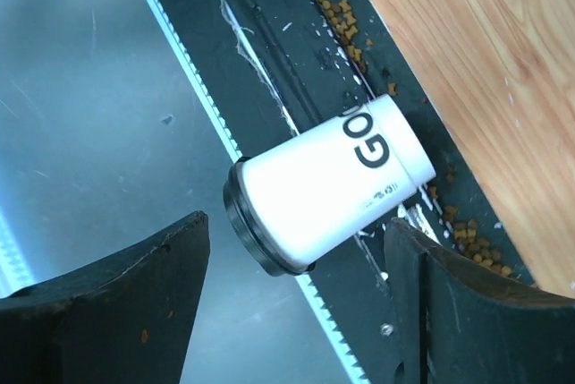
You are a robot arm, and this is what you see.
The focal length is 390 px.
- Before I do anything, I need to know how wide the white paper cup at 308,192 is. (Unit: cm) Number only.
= 6.9
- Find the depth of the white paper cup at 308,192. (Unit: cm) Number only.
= 22.3
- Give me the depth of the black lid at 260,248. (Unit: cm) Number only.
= 22.5
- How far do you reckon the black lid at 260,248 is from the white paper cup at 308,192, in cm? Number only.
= 4.3
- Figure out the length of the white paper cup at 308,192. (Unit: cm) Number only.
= 11.9
